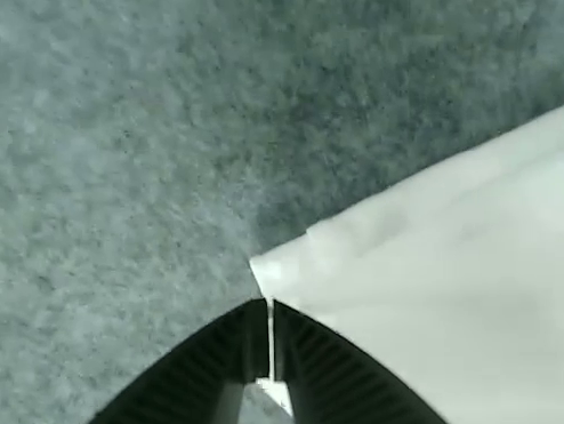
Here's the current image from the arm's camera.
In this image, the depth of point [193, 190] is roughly 16.0 centimetres.
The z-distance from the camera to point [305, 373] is 10.4 centimetres.
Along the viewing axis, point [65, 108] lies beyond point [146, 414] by 6.7 centimetres.
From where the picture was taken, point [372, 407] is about 9.1 centimetres away.
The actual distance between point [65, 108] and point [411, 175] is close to 10.5 centimetres.
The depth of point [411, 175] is 15.5 centimetres.
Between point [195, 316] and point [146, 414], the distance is 8.2 centimetres.
